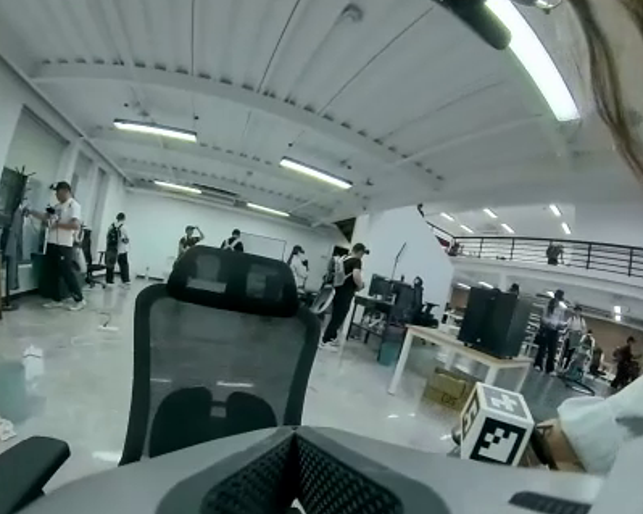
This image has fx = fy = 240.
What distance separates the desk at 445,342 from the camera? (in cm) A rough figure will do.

198 centimetres.

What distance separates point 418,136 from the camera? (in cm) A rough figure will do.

291 centimetres.

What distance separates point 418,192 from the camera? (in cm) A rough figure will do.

415 centimetres.

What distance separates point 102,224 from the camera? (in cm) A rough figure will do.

421 centimetres.

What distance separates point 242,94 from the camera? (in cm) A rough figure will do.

251 centimetres.

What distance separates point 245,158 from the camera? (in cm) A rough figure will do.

441 centimetres.

